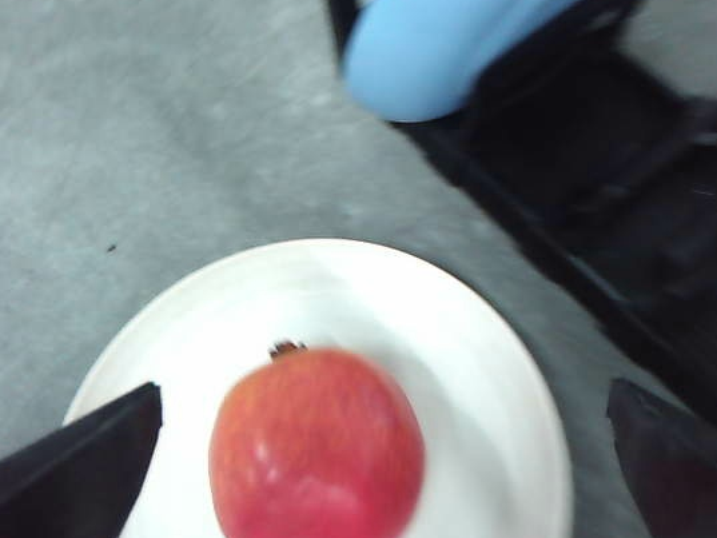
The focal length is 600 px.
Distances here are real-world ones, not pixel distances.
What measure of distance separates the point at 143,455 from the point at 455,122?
0.22 metres

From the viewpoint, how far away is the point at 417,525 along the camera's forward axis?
24.5 centimetres

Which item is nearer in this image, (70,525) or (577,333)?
(70,525)

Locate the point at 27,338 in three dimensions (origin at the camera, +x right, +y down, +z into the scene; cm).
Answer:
(-16.0, 3.3, 30.2)

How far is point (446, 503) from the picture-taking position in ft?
0.81

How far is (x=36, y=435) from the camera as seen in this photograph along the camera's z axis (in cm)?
28.2

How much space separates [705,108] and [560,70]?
7.0 centimetres

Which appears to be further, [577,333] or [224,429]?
[577,333]

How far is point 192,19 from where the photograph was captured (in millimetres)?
375

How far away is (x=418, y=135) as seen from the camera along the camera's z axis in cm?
30.6

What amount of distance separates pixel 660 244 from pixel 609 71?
99mm

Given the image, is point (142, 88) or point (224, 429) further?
point (142, 88)

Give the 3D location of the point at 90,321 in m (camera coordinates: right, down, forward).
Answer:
(-0.130, 0.025, 0.302)

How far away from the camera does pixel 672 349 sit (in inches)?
9.40

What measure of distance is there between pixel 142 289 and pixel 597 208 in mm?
221

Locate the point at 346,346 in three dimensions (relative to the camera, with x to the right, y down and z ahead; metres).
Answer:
(-0.006, 0.036, 0.283)

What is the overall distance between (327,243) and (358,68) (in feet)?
0.28

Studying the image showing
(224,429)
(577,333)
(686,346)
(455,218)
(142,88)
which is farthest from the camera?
(142,88)

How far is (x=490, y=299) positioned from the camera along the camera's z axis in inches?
11.11

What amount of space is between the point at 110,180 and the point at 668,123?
287 millimetres

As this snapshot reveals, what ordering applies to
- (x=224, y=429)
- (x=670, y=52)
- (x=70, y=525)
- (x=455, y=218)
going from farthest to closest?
(x=670, y=52) → (x=455, y=218) → (x=224, y=429) → (x=70, y=525)

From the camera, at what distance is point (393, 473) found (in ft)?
0.66

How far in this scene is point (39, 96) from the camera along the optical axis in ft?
1.19
